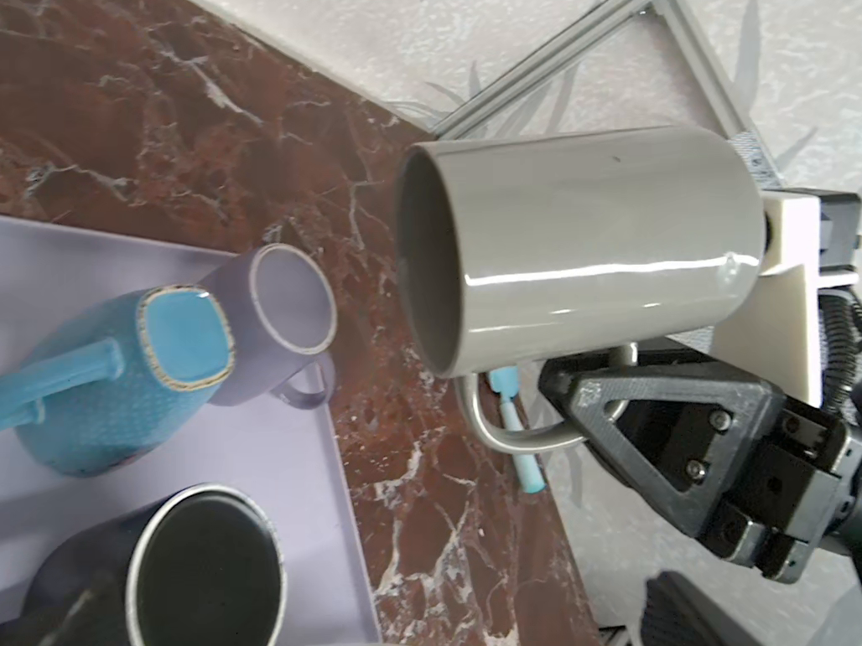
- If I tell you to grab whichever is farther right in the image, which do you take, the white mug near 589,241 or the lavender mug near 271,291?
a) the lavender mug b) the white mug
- b)
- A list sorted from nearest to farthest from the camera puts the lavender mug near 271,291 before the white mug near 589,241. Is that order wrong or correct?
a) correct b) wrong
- b)
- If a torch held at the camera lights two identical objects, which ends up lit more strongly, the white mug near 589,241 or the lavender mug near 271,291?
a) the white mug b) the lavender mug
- a)
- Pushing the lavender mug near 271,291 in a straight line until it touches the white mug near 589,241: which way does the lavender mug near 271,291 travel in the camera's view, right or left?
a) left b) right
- b)
